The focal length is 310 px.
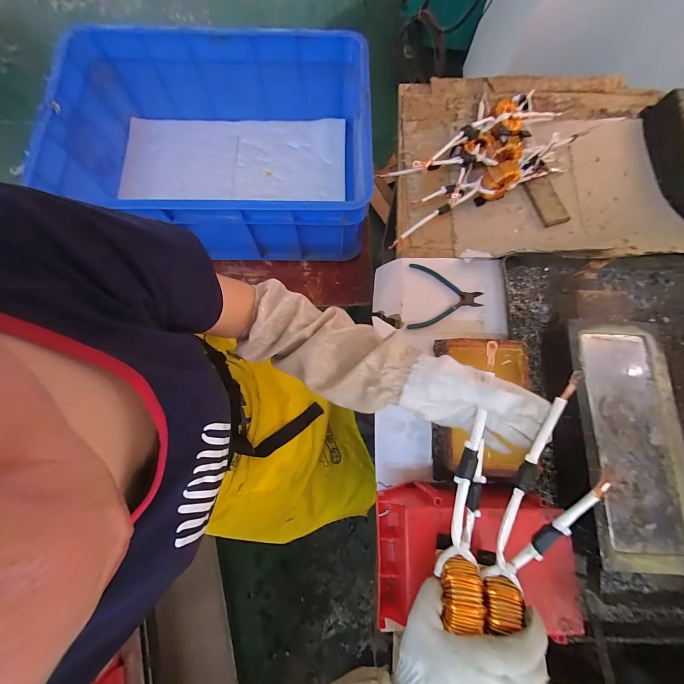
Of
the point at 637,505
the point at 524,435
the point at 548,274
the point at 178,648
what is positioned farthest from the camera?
the point at 178,648

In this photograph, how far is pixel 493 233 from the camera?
2.125 feet

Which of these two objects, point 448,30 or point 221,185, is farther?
point 448,30

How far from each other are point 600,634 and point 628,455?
248 millimetres

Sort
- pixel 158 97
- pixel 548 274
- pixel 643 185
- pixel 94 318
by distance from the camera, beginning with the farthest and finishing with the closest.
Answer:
pixel 158 97
pixel 643 185
pixel 548 274
pixel 94 318

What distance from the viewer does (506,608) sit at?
293 millimetres

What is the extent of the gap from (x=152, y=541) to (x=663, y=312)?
843 millimetres

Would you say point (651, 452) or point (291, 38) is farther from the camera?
point (291, 38)

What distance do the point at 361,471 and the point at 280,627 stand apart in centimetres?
90.8

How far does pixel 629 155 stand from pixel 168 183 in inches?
42.49

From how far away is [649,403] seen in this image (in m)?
0.454

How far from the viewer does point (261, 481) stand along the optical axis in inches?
18.28

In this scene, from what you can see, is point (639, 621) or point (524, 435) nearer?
point (524, 435)

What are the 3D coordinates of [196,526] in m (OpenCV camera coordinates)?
(-0.127, 0.161, 0.272)

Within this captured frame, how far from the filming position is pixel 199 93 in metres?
0.762

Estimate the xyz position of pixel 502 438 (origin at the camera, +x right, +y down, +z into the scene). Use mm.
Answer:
(179, 108, 347)

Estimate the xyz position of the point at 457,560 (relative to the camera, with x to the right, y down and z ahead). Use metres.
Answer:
(0.118, 0.223, 0.318)

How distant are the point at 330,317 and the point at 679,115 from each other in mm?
897

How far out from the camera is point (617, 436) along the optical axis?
1.451 feet

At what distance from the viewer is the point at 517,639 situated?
0.273 metres

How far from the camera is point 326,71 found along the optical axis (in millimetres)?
690

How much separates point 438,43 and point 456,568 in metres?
2.113

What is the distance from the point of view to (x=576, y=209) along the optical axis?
0.658m
